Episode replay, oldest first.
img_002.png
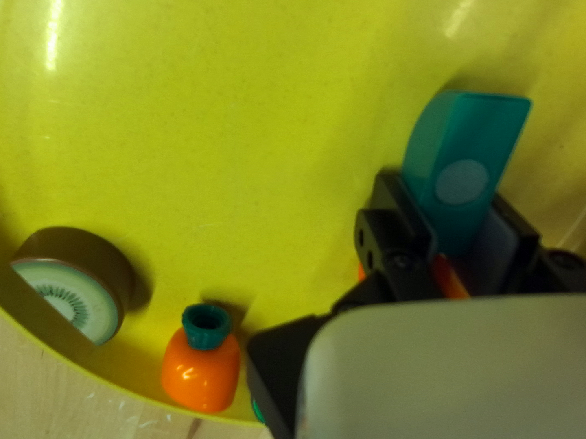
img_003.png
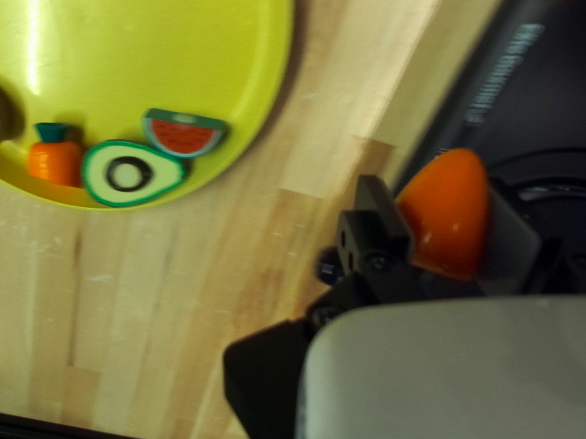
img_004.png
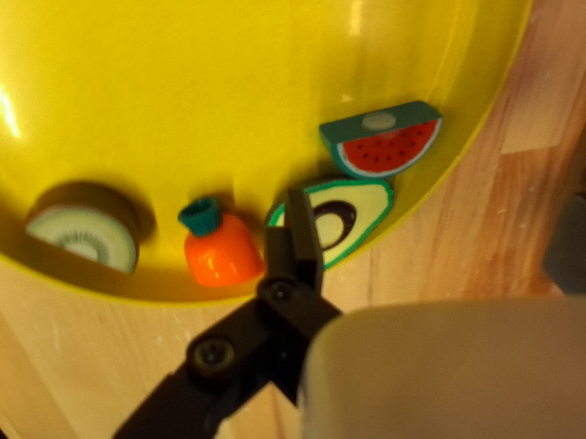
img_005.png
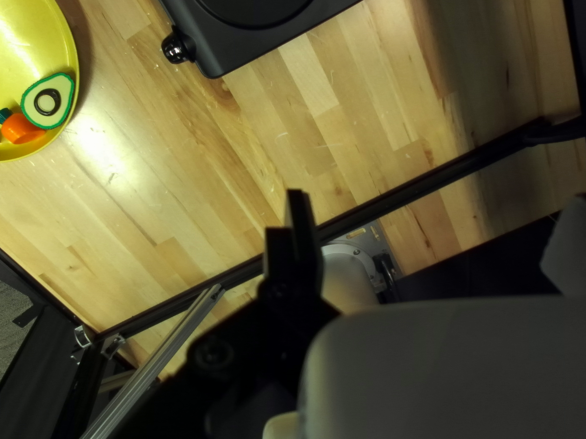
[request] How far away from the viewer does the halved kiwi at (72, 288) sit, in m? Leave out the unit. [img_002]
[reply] 0.157
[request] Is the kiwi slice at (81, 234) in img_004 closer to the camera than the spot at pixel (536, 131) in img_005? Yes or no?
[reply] yes
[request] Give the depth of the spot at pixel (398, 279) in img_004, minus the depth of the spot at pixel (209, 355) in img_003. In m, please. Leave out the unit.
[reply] -0.128
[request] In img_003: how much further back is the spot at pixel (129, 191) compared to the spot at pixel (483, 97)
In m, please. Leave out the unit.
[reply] 0.046
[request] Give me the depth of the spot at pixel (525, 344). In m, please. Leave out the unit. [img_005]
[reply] 0.074
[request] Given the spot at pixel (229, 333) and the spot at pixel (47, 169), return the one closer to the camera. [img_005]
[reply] spot at pixel (229, 333)
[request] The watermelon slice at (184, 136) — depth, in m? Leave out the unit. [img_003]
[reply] 0.281
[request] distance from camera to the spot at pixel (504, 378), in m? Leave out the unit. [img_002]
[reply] 0.068
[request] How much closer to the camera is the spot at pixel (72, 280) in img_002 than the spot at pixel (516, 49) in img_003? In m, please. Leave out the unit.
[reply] 0.080
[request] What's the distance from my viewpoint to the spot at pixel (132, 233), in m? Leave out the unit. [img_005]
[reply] 0.591
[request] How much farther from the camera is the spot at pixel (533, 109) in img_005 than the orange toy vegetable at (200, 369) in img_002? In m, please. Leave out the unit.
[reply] 0.401
